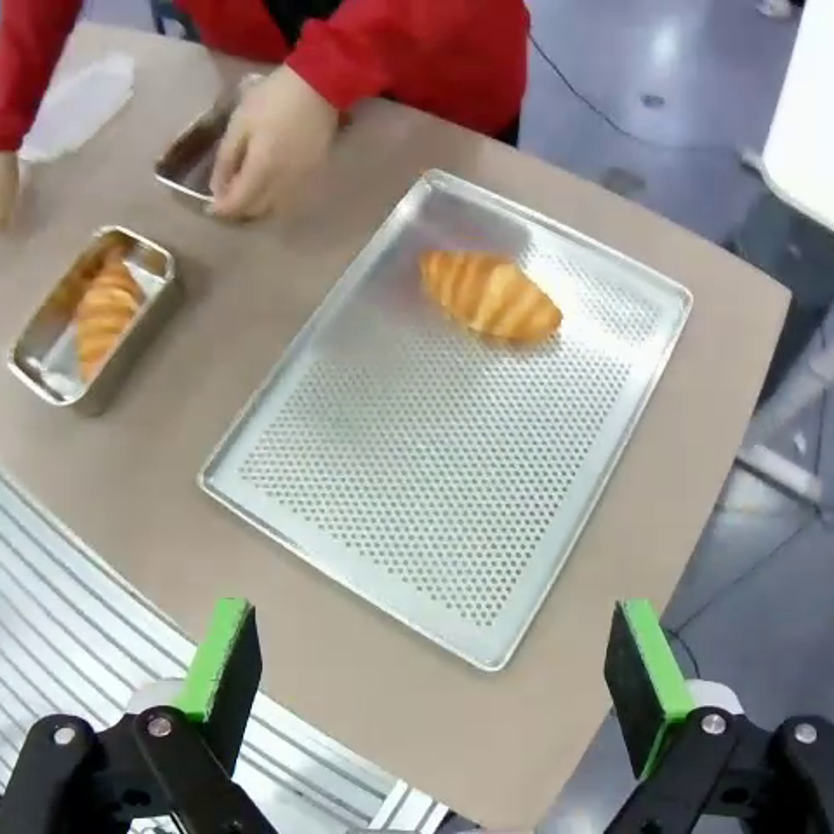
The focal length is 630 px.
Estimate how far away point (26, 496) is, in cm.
68.3
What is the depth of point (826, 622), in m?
1.292
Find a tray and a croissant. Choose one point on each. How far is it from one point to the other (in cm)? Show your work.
Tray: pixel (430, 461), depth ≈ 54.3 cm
Croissant: pixel (483, 291), depth ≈ 54.5 cm
Difference across the image ≈ 15.6 cm
Depth difference = 54.5 − 54.3 = 0.2 cm
Straight-line distance = √(difference across the image² + depth difference²) = √(15.6² + 0.2²) = 15.6 cm
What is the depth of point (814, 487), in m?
1.384
